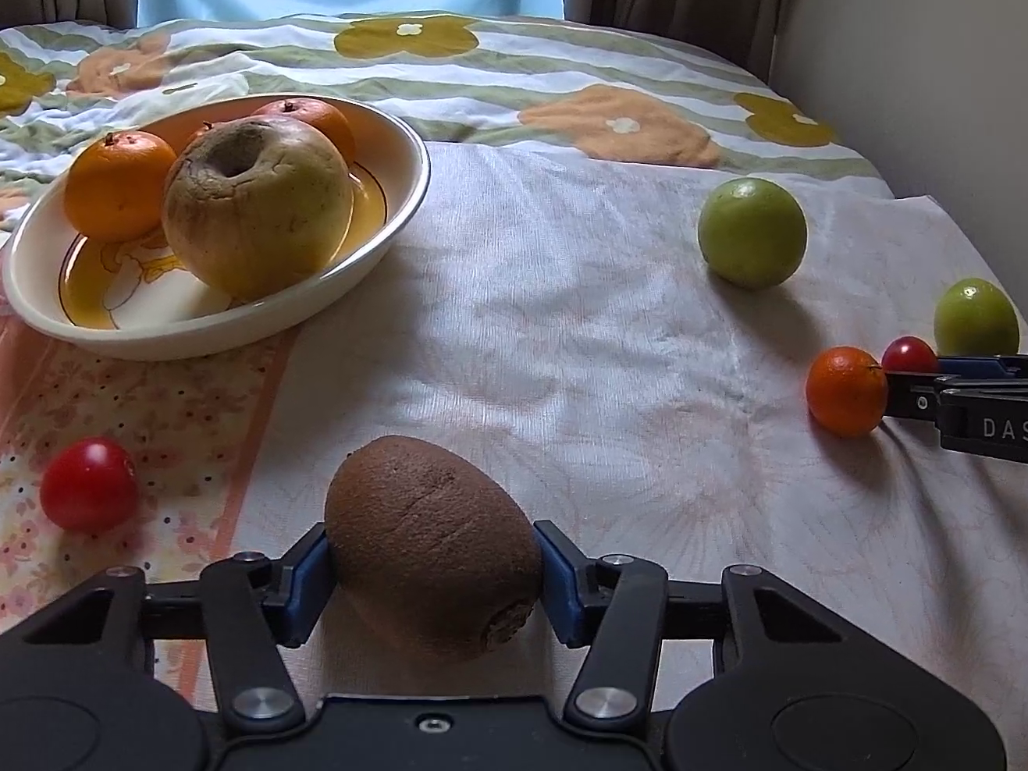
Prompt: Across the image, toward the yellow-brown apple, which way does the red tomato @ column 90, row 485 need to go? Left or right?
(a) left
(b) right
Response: b

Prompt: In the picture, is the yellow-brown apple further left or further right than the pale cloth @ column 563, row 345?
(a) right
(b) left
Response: b

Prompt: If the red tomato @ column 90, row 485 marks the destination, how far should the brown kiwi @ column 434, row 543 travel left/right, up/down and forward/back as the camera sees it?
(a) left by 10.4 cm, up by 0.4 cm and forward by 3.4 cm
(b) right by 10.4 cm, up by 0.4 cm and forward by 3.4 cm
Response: a

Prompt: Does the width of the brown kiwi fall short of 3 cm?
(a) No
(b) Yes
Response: a

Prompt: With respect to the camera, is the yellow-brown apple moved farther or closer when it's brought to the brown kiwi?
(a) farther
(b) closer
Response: b

